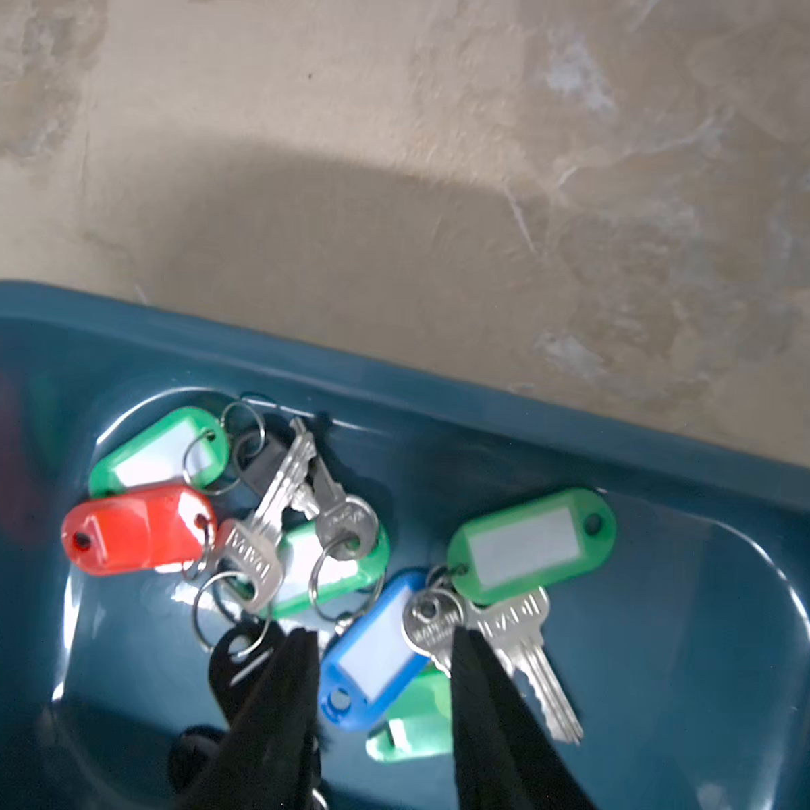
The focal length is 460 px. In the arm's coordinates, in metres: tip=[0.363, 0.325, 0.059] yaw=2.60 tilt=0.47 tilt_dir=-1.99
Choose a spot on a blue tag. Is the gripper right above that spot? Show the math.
Blue tag: at (369, 667)
Going straight down, the gripper lands at: (395, 585)
Gap right in the image: about -0.008 m
Gap up in the image: about -0.022 m
Image right, in the arm's axes = (cos(yaw), sin(yaw)) = (cos(2.60), sin(2.60)) = (-0.857, 0.516)
Image up, in the arm's axes = (-sin(yaw), cos(yaw)) = (-0.516, -0.857)
Move = gap right * image right + gap up * image up = -0.008 * (-0.857, 0.516) + (-0.022) * (-0.516, -0.857) = (0.018, 0.015) m
Goal = tip + move = (0.363, 0.325) + (0.018, 0.015) = (0.381, 0.340) m
Distance to move = sqrt(0.018^2 + 0.015^2) = 0.023 m
Lined up (within 0.02 m)? 0.023 >= 0.02, so no
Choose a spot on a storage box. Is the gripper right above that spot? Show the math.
Storage box: at (233, 338)
Going straight down, the gripper lands at: (395, 585)
Gap right in the image: about -0.022 m
Gap up in the image: about 0.060 m
Image right, in the arm's axes = (cos(yaw), sin(yaw)) = (cos(2.60), sin(2.60)) = (-0.857, 0.516)
Image up, in the arm's axes = (-sin(yaw), cos(yaw)) = (-0.516, -0.857)
Move = gap right * image right + gap up * image up = -0.022 * (-0.857, 0.516) + 0.060 * (-0.516, -0.857) = (-0.012, -0.063) m
Goal = tip + move = (0.363, 0.325) + (-0.012, -0.063) = (0.351, 0.262) m
Distance to move = sqrt((-0.012)^2 + (-0.063)^2) = 0.064 m
Lined up (within 0.02 m)? 0.064 >= 0.02, so no
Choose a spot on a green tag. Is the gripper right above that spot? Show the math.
Green tag: at (532, 544)
Going straight down, the gripper lands at: (395, 585)
Gap right in the image: about 0.038 m
Gap up in the image: about 0.014 m
Image right, in the arm's axes = (cos(yaw), sin(yaw)) = (cos(2.60), sin(2.60)) = (-0.857, 0.516)
Image up, in the arm's axes = (-sin(yaw), cos(yaw)) = (-0.516, -0.857)
Move = gap right * image right + gap up * image up = 0.038 * (-0.857, 0.516) + 0.014 * (-0.516, -0.857) = (-0.040, 0.008) m
Goal = tip + move = (0.363, 0.325) + (-0.040, 0.008) = (0.323, 0.333) m
Distance to move = sqrt((-0.040)^2 + 0.008^2) = 0.041 m
Lined up (within 0.02 m)? 0.041 >= 0.02, so no
